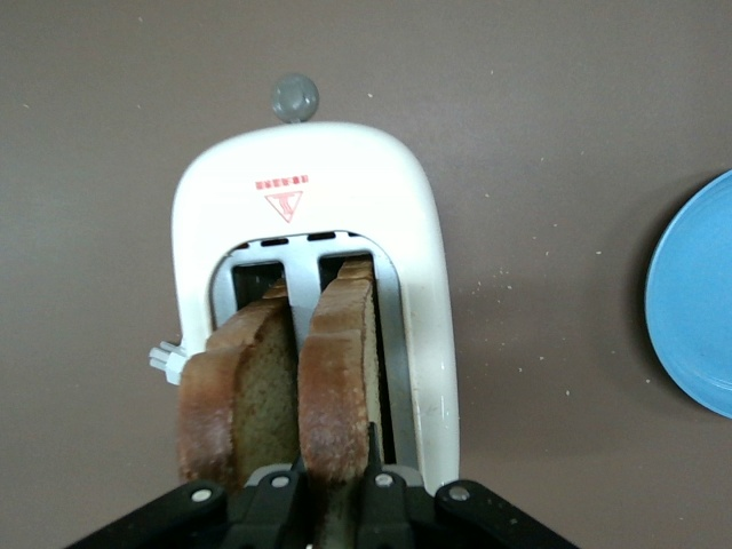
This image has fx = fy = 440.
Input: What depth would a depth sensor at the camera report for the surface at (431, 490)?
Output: 20.8 centimeters
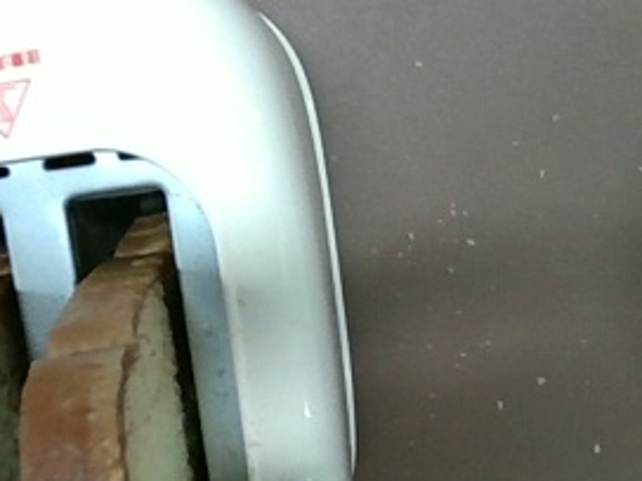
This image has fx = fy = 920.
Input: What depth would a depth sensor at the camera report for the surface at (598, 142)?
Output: 37.4 centimeters
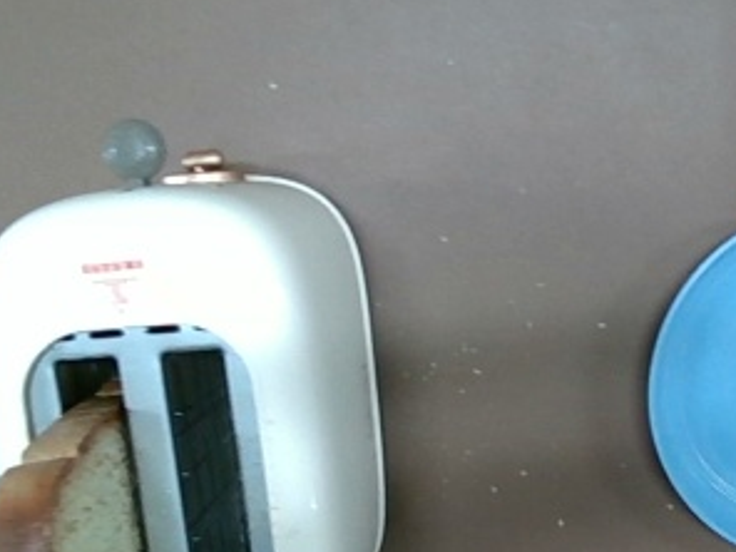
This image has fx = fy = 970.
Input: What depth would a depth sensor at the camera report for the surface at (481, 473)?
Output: 53.5 centimeters
